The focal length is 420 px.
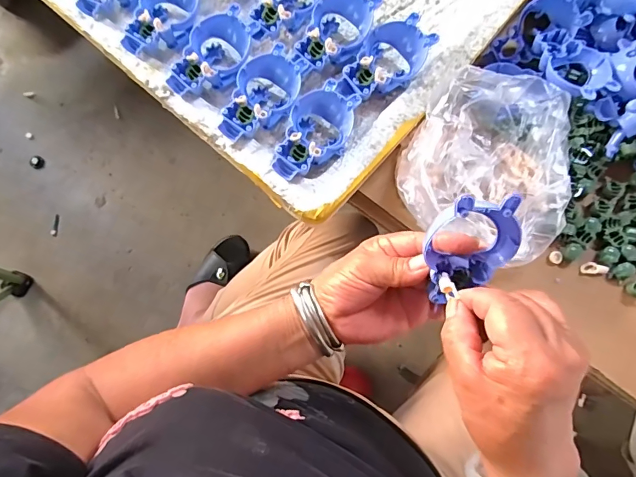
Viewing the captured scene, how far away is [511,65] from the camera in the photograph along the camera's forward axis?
464 mm

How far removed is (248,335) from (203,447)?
0.345ft

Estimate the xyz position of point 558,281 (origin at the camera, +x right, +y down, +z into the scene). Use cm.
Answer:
(24.3, 4.3, 43.1)

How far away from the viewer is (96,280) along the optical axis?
2.759 ft

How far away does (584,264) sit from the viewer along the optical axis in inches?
17.04

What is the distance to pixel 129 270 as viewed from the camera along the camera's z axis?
2.791 feet

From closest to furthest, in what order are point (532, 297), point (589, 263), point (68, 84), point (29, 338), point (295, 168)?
1. point (532, 297)
2. point (295, 168)
3. point (589, 263)
4. point (29, 338)
5. point (68, 84)

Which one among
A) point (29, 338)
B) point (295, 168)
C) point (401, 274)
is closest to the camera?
point (401, 274)

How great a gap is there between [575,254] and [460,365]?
260 mm

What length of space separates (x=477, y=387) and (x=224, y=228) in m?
0.718

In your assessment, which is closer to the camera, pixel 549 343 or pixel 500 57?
pixel 549 343

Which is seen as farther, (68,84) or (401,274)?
(68,84)

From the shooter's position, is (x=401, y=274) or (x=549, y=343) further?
(x=401, y=274)

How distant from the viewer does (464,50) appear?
437 millimetres

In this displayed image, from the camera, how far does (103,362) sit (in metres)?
0.310

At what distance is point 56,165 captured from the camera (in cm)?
90.4

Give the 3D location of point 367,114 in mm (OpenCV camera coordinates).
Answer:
(51, -128, 438)

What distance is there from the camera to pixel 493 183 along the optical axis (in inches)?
17.15

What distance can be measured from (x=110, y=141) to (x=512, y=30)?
2.703 feet

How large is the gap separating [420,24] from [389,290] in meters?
0.306

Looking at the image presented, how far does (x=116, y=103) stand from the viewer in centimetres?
93.9

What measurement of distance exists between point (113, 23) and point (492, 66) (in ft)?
1.353

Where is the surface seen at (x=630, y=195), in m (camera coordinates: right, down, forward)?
(0.322, -0.044, 0.443)
